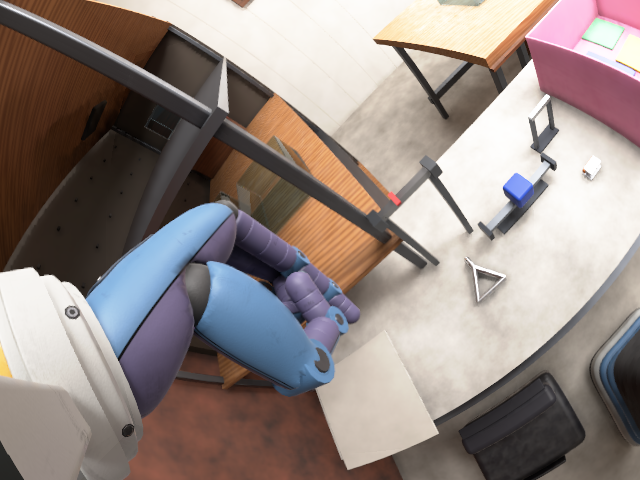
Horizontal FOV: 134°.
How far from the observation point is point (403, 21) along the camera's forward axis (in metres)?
1.206

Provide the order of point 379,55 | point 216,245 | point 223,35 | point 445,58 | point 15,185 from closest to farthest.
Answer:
point 216,245 → point 15,185 → point 223,35 → point 445,58 → point 379,55

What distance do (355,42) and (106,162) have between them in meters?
2.463

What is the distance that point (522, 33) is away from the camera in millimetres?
662

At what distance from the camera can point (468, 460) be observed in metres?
0.922

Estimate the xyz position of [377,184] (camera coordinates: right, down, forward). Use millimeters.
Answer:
(443, -427, 2039)

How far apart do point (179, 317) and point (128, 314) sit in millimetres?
16

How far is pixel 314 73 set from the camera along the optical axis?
2.375 metres

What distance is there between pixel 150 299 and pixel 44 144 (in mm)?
1002

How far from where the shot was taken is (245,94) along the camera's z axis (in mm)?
1653

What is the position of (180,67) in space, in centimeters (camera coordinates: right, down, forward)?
(-91.0, -112.5, 136.8)

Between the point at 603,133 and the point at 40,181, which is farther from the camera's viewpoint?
the point at 40,181

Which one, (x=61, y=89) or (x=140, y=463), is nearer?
(x=61, y=89)

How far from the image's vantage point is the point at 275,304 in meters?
0.093

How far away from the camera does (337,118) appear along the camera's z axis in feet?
9.140

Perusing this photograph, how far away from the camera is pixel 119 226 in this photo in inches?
41.43

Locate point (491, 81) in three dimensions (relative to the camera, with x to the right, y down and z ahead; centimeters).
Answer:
(136.7, -126.3, 161.5)

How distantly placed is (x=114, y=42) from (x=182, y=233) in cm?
112.7

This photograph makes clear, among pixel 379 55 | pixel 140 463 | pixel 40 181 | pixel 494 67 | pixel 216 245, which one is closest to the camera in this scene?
pixel 216 245

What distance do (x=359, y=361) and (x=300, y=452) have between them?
1.990 ft

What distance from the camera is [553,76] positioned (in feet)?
1.581

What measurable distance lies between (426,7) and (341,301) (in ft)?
5.879

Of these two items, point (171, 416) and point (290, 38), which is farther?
point (290, 38)
